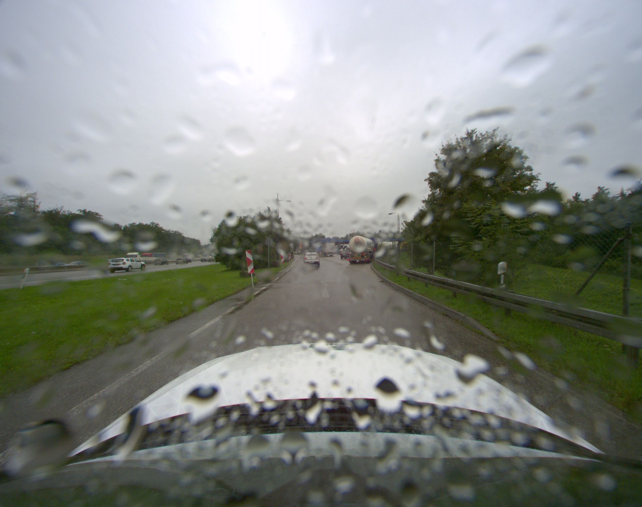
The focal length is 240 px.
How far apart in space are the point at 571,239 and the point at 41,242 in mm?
152275

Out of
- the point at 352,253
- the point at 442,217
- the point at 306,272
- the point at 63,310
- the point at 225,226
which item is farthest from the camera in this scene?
the point at 352,253

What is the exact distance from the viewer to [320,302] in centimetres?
738

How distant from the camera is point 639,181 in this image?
57.9m

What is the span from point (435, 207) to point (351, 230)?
1334cm

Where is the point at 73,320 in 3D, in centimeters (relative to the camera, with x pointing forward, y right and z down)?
(498, -523, 141)

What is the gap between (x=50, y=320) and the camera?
16.9ft

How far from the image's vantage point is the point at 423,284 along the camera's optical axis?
9663 mm

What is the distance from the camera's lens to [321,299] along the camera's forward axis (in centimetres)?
777

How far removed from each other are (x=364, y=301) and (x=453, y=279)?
2.65 metres

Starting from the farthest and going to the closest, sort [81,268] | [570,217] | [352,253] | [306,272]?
[570,217] → [81,268] → [352,253] → [306,272]

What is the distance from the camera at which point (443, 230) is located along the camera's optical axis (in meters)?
17.3

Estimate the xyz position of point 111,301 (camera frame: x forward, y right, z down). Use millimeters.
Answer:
(7091, -6328, 1453)

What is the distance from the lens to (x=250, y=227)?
2323cm

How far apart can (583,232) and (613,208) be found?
8.09 meters

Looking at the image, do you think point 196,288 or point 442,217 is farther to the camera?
point 442,217

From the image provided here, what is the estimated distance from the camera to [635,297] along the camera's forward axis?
26.0m

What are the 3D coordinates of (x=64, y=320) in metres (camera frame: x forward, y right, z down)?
(5.04, -5.48, 1.42)

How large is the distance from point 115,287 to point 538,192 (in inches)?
951

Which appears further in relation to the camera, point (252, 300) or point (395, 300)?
point (252, 300)

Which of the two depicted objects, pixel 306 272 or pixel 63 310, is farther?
pixel 306 272

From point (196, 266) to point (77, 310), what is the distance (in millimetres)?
32393

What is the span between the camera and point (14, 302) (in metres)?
8.65
